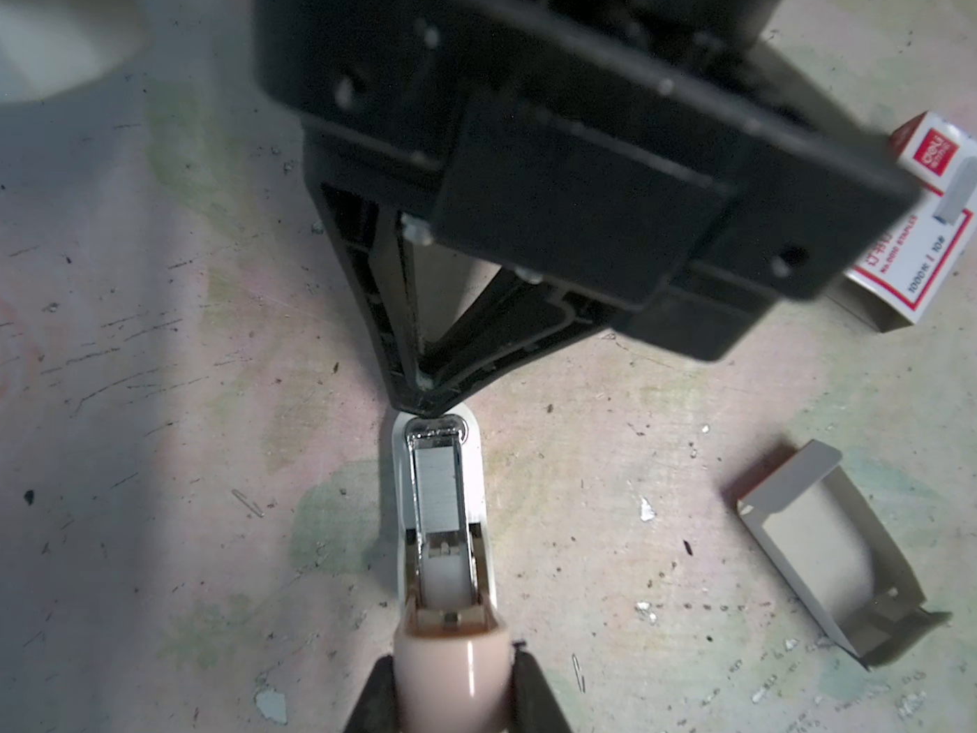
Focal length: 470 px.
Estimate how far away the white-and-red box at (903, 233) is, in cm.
13.2
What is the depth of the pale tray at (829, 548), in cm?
14.3
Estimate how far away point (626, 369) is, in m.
0.153
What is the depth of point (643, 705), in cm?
15.8
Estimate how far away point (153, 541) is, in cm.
15.4
